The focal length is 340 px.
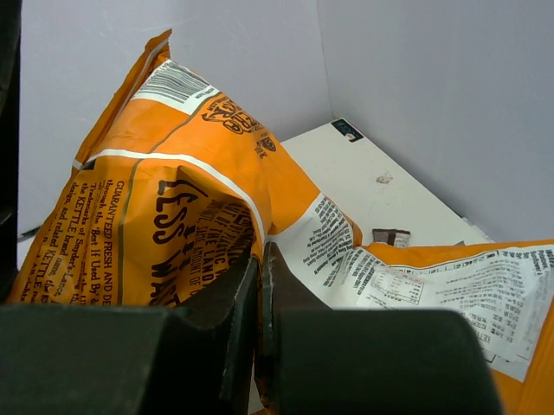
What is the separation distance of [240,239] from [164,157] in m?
0.050

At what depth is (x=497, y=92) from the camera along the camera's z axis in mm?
429

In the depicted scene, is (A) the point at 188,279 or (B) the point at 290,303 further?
(A) the point at 188,279

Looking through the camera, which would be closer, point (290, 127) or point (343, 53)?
point (343, 53)

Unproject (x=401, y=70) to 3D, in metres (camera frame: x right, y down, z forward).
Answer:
(0.217, -0.250, 0.591)

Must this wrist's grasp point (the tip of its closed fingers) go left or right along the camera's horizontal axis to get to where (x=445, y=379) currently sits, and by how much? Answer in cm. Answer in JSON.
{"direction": "right", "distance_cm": 2.1}

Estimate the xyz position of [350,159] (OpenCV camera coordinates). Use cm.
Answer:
(16.4, -12.0, 76.4)

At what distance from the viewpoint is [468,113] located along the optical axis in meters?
0.488

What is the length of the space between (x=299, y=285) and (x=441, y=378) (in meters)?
0.066

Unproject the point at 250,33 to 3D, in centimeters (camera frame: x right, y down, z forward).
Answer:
(-5.8, -38.9, 73.0)

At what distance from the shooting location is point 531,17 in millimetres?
355

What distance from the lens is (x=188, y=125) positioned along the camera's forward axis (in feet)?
0.454

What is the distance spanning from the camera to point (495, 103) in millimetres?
438

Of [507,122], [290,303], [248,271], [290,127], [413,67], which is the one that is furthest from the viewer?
[290,127]

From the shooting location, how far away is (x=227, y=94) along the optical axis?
0.792 m

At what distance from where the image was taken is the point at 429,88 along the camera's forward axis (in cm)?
54.3

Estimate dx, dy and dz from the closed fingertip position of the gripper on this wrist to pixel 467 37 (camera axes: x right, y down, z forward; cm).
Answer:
(25.4, -24.5, 28.7)

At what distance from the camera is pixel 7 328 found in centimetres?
3.3

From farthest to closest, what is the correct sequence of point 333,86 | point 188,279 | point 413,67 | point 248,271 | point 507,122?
1. point 333,86
2. point 413,67
3. point 507,122
4. point 188,279
5. point 248,271

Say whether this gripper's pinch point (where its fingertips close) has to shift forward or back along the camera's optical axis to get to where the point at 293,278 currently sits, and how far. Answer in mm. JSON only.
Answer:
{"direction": "back", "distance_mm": 49}

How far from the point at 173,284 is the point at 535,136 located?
1.498 feet

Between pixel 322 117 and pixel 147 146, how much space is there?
33.16 inches

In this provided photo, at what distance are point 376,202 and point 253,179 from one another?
0.550m

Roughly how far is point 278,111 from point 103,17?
41.7cm

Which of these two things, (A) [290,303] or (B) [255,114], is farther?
(B) [255,114]

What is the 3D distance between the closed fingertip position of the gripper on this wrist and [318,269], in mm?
39

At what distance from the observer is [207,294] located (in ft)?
0.292
